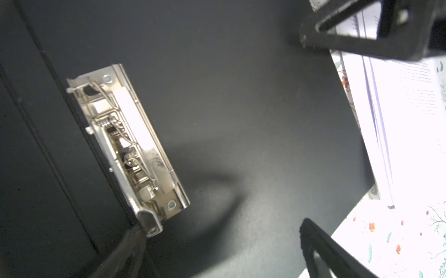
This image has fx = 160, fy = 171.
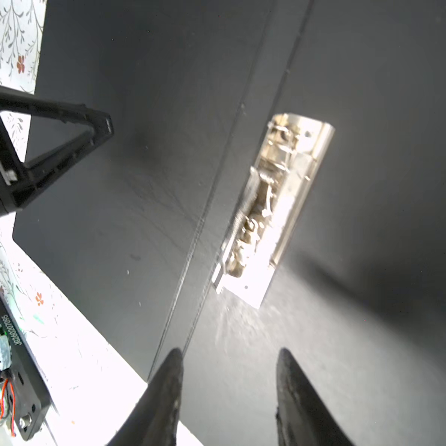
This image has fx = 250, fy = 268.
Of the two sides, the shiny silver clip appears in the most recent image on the right.
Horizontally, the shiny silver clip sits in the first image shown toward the left.
